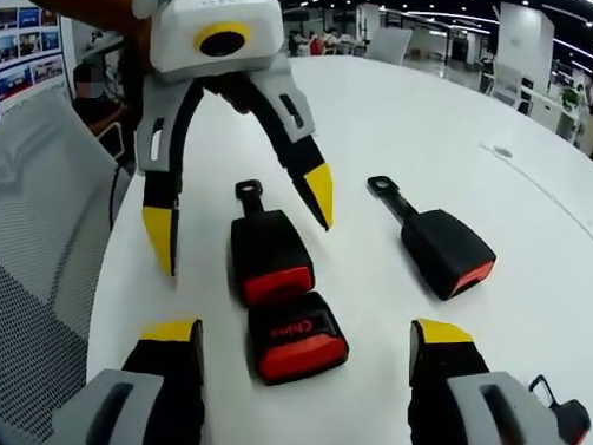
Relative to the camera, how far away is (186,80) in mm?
128

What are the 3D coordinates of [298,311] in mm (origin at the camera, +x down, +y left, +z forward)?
(49, -1, 133)

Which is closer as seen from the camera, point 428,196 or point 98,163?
point 428,196

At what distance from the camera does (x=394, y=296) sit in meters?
0.16

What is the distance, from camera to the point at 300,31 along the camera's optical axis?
5245 mm

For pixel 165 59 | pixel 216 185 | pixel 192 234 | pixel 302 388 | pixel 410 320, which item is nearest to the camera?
pixel 165 59

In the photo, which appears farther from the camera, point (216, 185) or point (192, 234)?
point (216, 185)

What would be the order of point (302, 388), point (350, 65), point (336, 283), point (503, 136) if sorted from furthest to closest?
point (350, 65) → point (503, 136) → point (336, 283) → point (302, 388)

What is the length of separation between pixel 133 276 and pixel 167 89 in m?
0.16

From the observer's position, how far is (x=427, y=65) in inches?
179.51

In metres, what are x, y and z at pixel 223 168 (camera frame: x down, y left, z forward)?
(-0.071, 0.096, 0.313)

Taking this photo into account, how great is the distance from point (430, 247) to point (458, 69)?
6.39 metres

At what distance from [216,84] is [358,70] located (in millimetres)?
1028

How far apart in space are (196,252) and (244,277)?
81mm

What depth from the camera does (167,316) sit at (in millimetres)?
157

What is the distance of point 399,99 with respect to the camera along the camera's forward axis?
54.8 cm

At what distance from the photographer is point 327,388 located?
0.392 feet

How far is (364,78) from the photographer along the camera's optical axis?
2.516 ft

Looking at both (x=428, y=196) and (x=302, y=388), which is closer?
(x=302, y=388)

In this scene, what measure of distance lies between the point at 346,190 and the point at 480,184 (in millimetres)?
187

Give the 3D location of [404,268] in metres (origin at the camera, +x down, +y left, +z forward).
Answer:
(0.036, -0.084, 0.180)

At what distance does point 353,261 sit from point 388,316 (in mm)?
54

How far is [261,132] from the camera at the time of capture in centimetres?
39.6
